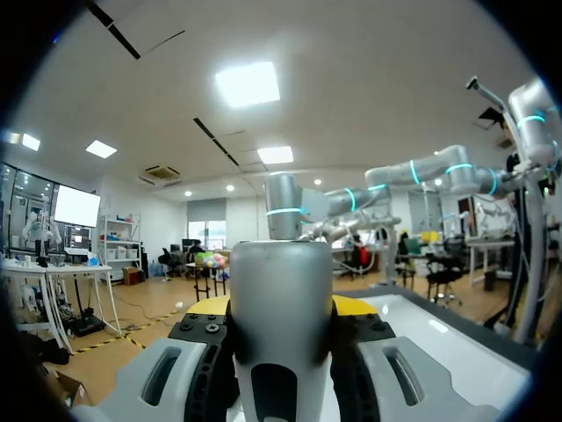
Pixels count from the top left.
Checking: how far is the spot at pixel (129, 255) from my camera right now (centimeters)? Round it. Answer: I'd estimate 321 centimeters.
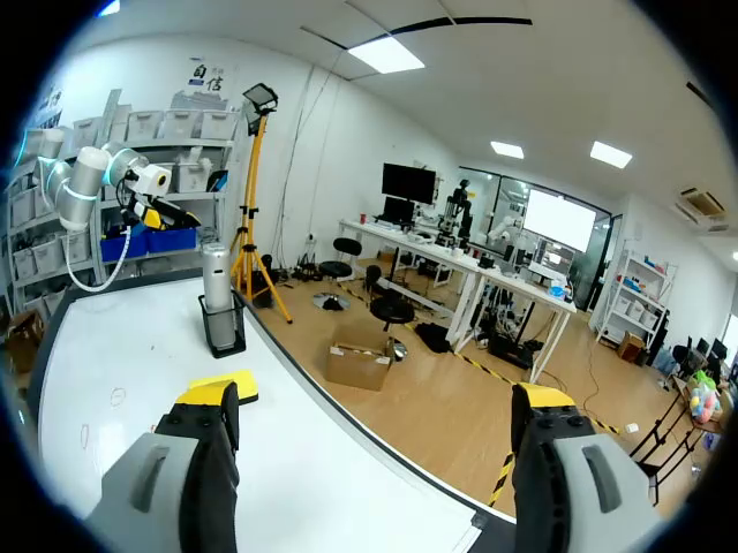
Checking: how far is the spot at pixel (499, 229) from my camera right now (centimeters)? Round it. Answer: I'd estimate 260 centimeters.
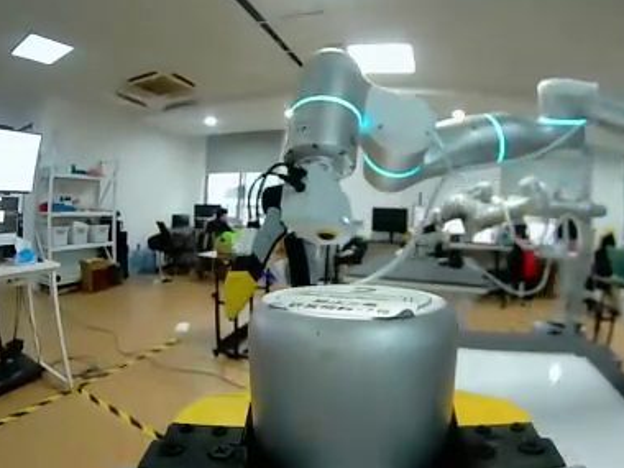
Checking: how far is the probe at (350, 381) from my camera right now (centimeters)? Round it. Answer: I'd estimate 6 centimeters.
